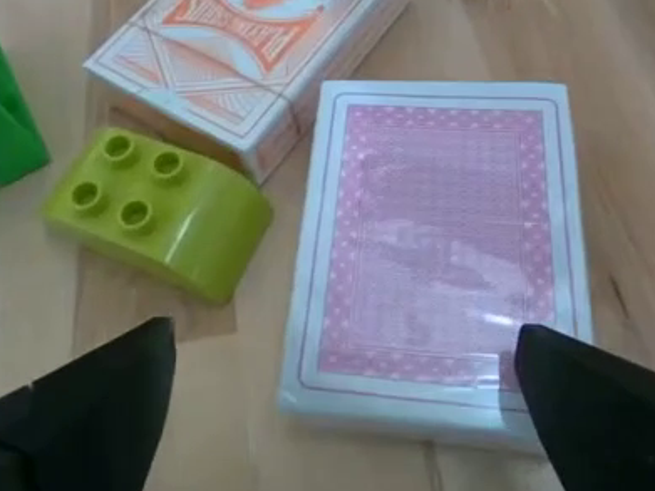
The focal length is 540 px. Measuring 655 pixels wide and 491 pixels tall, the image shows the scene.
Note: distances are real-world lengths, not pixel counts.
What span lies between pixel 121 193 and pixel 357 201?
62 mm

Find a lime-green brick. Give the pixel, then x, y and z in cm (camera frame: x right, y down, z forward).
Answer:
(158,211), at (-4.4, -0.9, 13.8)

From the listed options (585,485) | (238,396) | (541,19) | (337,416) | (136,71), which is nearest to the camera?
(585,485)

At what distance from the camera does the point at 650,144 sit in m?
0.158

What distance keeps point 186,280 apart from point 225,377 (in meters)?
0.027

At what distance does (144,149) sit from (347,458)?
3.75 inches

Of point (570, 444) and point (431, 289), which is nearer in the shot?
point (570, 444)

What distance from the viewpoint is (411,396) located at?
11.3 cm

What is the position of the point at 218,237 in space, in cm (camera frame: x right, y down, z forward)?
(-2.8, -0.2, 14.0)

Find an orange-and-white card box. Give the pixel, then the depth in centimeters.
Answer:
[250,37], 16.3 centimeters

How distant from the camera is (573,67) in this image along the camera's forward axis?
0.173 meters

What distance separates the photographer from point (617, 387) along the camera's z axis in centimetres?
8.0

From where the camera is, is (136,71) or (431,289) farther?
(136,71)

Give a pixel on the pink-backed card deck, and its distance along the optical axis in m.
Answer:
(431, 257), 0.127 m

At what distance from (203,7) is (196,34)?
1.2 cm

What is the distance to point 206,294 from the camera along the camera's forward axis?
14.0 centimetres

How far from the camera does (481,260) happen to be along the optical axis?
0.126 meters

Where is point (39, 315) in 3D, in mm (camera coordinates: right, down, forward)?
(-82, 20, 149)

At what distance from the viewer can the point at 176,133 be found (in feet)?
0.528

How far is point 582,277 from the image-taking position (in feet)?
0.402
